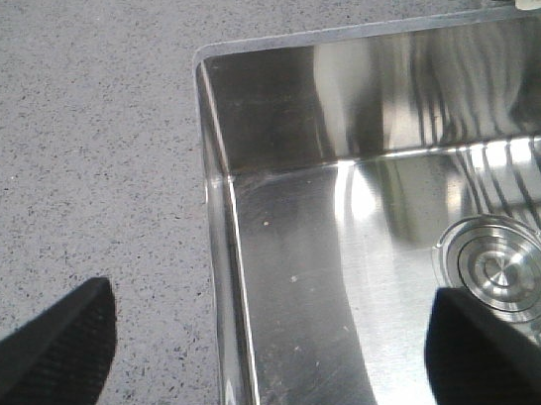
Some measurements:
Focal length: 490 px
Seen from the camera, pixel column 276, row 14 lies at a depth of 44.6cm.
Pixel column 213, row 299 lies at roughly 29.9cm from the camera.
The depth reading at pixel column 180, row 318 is 30.7cm.
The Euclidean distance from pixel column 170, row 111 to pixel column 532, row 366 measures 34.1cm.
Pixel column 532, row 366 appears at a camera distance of 8.7cm.
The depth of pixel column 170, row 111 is 38.7cm.
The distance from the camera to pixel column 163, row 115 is 38.6cm.
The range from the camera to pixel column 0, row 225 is 33.7cm.
